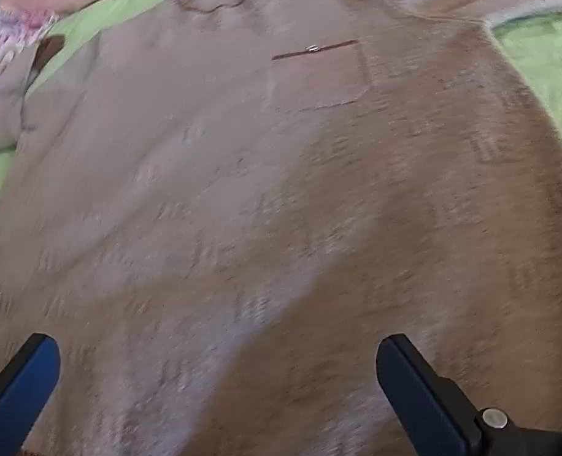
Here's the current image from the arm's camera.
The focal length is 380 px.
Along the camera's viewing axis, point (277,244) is 7.9 in out.
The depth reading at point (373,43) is 11.3 in.
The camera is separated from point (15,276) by 9.3 in.
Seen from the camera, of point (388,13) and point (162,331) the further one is point (388,13).
